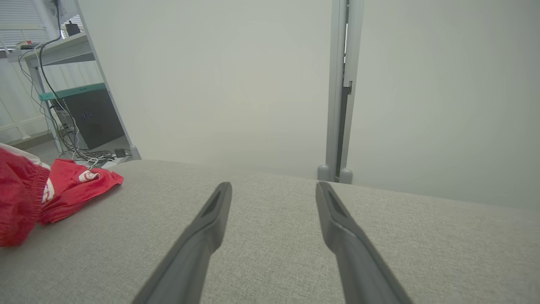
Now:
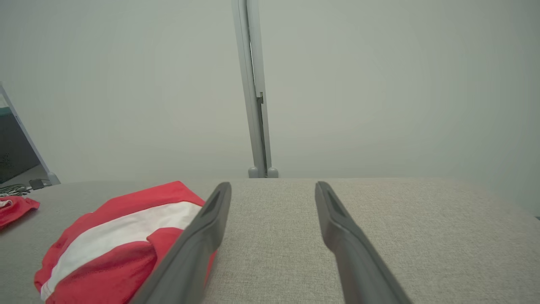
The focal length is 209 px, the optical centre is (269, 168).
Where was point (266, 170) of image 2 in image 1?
[338, 170]
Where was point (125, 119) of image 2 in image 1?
[202, 102]
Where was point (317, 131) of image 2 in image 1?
[413, 133]
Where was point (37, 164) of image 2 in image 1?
[122, 134]
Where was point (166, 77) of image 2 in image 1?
[247, 61]
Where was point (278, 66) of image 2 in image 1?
[378, 51]
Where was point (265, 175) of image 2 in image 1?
[337, 175]
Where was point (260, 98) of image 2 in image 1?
[347, 87]
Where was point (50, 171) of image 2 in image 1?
[132, 144]
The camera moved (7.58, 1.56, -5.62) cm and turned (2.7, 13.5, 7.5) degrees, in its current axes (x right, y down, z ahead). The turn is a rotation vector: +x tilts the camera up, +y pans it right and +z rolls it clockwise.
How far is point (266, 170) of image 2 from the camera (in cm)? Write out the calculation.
Same point in image 1: (338, 170)
Lens distortion: small
With the camera's turn undone = (338, 170) rotated by (-2.7, -13.5, -7.5) degrees = (287, 174)
Disparity in x = 287 - 266 = 21 px
Pixels from centre = 287 - 269 = 18 px
Depth = (focal length * move right - pixels from centre * move ahead) / disparity = (209 * 7.58 - 18 * (-5.62)) / 21 = (1584.22 - (-101.16)) / 21 = 1685.38 / 21 = 80.3 cm
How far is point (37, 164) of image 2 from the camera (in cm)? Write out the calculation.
Same point in image 1: (122, 134)
Lens distortion: too large to triangulate
Estimated depth ≈ 178.3 cm
